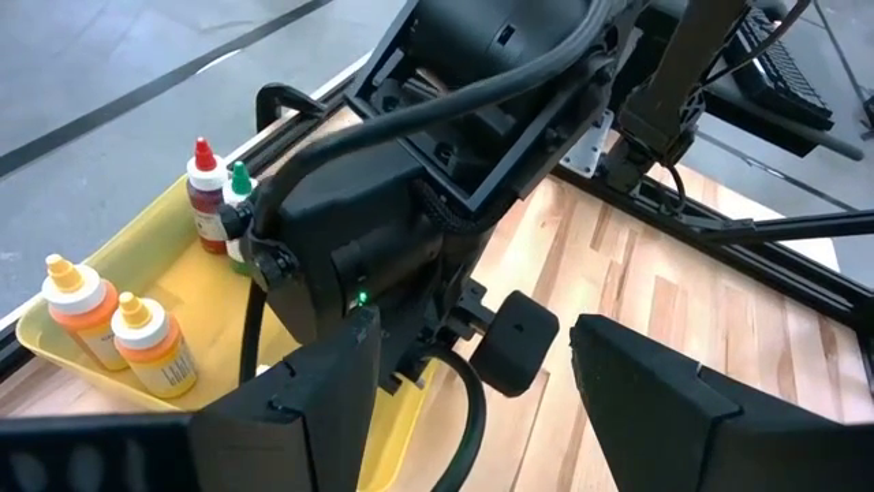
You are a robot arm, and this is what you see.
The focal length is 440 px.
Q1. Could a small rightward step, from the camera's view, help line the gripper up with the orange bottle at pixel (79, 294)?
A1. no

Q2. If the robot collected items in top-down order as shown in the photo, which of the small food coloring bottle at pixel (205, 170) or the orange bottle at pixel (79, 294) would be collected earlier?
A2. the small food coloring bottle

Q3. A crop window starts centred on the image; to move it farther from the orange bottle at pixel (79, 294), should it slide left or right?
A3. right

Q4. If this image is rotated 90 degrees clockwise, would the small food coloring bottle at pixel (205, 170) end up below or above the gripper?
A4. above

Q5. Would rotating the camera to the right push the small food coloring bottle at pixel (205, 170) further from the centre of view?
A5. yes

